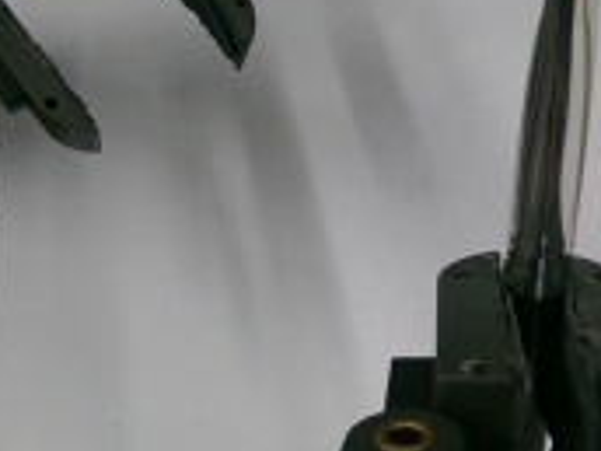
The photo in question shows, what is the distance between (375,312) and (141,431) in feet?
0.281

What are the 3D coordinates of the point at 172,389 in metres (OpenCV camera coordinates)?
(-0.041, 0.056, 0.265)

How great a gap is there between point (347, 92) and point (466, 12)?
66 millimetres

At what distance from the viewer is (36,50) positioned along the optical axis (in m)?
0.247

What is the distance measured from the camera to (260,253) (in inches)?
11.33

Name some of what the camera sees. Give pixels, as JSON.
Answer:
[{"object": "black pen", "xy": [553, 117]}]

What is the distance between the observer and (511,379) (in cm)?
7.5

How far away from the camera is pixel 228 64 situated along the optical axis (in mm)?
361

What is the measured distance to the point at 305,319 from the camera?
0.264 metres

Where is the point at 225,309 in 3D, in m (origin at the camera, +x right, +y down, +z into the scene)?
(-0.025, 0.030, 0.278)

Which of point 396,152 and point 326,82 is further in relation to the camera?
point 326,82

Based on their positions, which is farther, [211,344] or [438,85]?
[438,85]

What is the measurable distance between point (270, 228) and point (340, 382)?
0.240ft

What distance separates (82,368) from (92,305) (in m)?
0.026

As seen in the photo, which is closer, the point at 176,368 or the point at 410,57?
the point at 176,368

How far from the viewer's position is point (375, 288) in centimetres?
26.1

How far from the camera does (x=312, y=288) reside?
27.0cm

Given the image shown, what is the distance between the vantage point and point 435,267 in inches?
10.16
